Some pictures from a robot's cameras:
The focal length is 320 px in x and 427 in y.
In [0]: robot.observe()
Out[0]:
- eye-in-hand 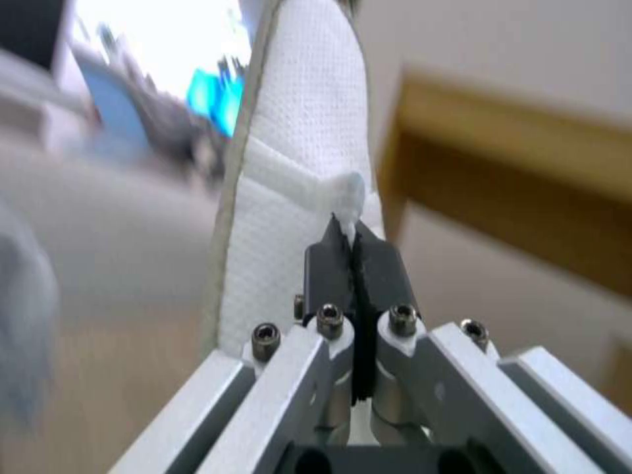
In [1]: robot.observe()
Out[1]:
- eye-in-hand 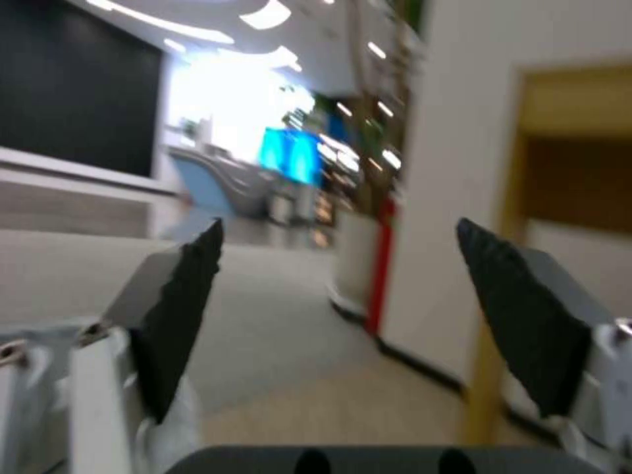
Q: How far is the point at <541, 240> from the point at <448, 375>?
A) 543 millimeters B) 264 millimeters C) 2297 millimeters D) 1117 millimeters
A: A
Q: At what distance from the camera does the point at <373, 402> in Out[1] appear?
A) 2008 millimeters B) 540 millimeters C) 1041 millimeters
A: C
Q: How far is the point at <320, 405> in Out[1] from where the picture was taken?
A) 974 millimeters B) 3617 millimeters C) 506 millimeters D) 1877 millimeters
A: A
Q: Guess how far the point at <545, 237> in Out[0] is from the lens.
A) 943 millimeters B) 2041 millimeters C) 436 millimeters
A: A
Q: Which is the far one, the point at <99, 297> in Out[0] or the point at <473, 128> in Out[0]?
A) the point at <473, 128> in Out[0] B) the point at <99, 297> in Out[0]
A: B
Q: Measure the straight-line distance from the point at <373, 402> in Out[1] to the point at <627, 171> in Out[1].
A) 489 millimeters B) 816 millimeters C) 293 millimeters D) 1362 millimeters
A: B
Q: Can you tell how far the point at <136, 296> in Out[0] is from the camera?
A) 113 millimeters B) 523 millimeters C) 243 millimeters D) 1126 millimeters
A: D
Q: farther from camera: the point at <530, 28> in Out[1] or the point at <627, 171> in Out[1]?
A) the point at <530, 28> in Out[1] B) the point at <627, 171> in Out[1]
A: A
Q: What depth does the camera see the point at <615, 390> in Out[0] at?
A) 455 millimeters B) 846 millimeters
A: B
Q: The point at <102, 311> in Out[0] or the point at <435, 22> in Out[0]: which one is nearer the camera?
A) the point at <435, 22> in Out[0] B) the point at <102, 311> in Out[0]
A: B
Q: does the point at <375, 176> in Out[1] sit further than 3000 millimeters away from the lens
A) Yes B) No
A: B
